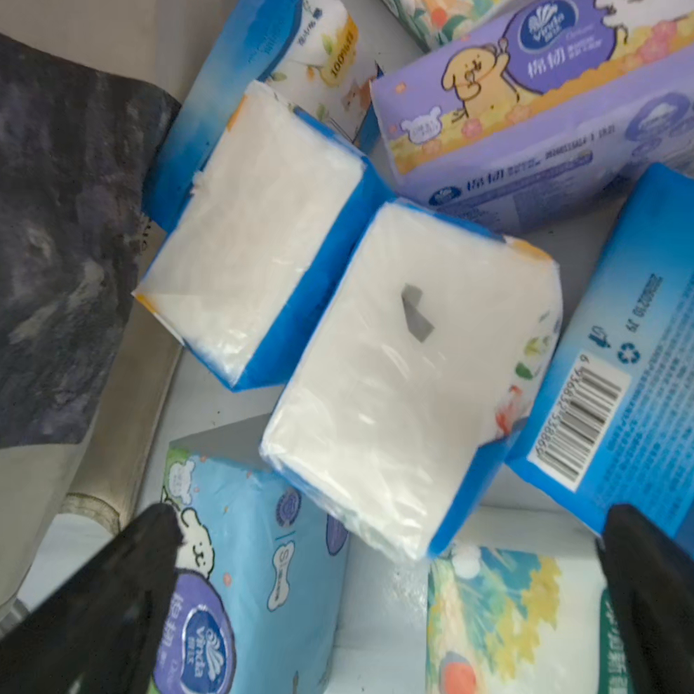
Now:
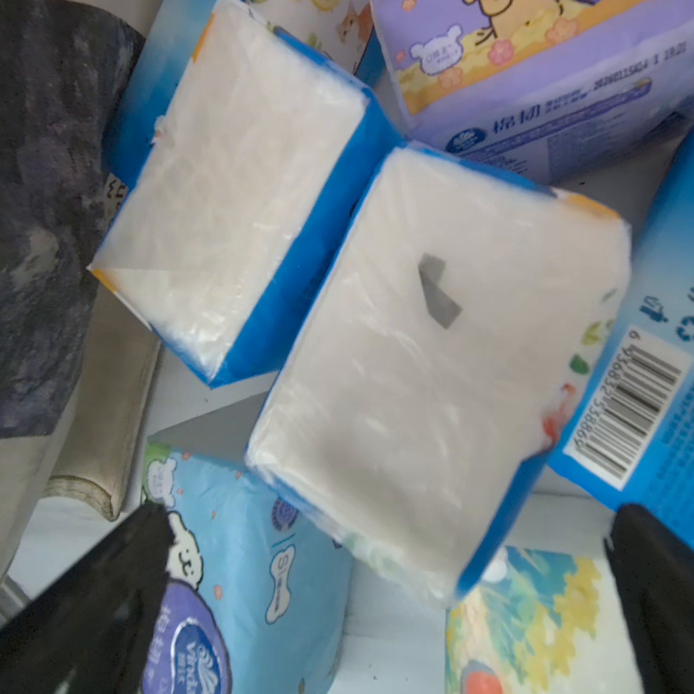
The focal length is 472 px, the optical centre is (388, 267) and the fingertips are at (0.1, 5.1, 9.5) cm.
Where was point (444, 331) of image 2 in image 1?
[420, 344]
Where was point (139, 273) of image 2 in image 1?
[176, 297]
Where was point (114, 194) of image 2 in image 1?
[146, 233]
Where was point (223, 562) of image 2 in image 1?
[232, 552]
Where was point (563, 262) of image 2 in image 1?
[511, 292]
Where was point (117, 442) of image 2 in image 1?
[128, 463]
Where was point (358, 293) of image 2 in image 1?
[354, 315]
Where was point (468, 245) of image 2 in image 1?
[439, 278]
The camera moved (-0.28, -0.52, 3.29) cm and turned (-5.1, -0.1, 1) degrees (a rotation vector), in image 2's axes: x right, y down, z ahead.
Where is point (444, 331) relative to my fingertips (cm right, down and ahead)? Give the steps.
Match in image 1: (420, 344)
Lens distortion: small, but non-square pixels can throw off triangulation
Depth ≈ 11.0 cm
Right of the camera = (x − centre x) × depth / focal length = (444 − 388) × 11.0 / 472 = 1.3 cm
Down from the camera = (y − centre y) × depth / focal length = (331 − 267) × 11.0 / 472 = 1.5 cm
From the fingertips = (right, down, depth) − fingertips = (1.3, 1.5, 11.0) − (0.1, 5.1, 9.5) = (1.2, -3.6, 1.5) cm
Would the fingertips close on that exact spot? no
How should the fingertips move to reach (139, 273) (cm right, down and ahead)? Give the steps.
Match in image 1: (176, 297)
Lens distortion: small
With the camera's turn undone = (176, 297) rotated by (5.1, 0.1, -1) degrees = (178, 259)
Parallax in x = 178 − 139 = 39 px
Pixels from centre = 178 − 388 = -210 px
Depth = (focal length × move right − pixels from centre × move ahead) / parallax = (472 × (-0.28) − (-210) × 3.29) / 39 = (-132.16 − (-690.9)) / 39 = 558.74 / 39 = 14.3 cm
Right of the camera = (x − centre x) × depth / focal length = (139 − 388) × 14.3 / 472 = -7.5 cm
Down from the camera = (y − centre y) × depth / focal length = (273 − 267) × 14.3 / 472 = 0.2 cm
From the fingertips = (right, down, depth) − fingertips = (-7.5, 0.2, 14.3) − (0.1, 5.1, 9.5) = (-7.6, -4.9, 4.8) cm
Would the fingertips close on that exact spot? no
